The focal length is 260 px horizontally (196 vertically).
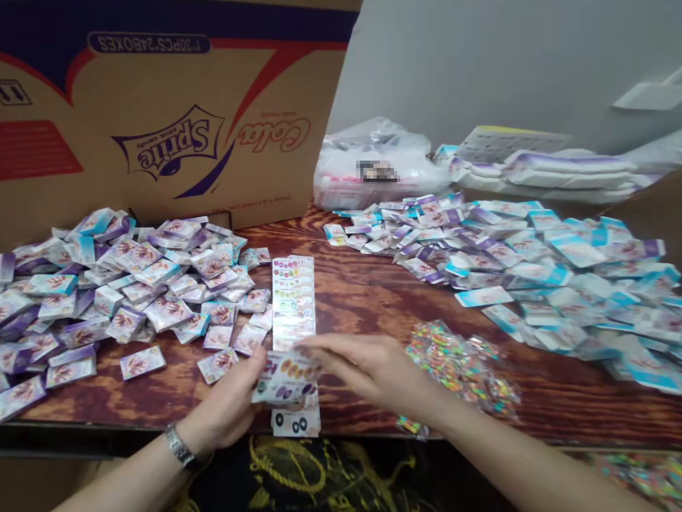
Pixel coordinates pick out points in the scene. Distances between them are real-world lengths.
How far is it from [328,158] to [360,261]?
0.393 metres

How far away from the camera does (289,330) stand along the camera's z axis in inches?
16.81

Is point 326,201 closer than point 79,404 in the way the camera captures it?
No

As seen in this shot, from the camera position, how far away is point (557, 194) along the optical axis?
0.795 meters

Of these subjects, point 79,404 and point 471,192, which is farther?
point 471,192

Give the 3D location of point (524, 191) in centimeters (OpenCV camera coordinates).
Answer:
(41.4, -20.8, 77.5)

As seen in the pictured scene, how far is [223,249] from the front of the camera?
17.83 inches

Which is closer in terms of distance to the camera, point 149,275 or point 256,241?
point 149,275

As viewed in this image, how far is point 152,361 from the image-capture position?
332mm

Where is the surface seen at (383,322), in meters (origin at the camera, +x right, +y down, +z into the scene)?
(0.071, 0.164, 0.535)

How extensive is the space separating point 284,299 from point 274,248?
0.638 feet

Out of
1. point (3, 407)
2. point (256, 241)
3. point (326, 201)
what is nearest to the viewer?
point (3, 407)

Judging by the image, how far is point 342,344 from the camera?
0.250m

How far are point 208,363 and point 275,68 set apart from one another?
58.3 cm

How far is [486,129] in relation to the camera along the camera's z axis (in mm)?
734

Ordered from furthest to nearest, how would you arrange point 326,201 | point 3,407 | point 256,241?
point 326,201 > point 256,241 > point 3,407

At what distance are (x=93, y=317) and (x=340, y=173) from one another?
0.673m

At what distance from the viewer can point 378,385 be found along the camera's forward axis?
0.242 meters

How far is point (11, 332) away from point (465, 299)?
801 millimetres

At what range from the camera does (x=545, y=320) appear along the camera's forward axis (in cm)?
61.5

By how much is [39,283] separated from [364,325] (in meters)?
0.549

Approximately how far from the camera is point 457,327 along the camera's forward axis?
0.570 meters

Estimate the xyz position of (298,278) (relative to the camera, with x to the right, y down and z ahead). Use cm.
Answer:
(-8.8, 6.0, 51.8)
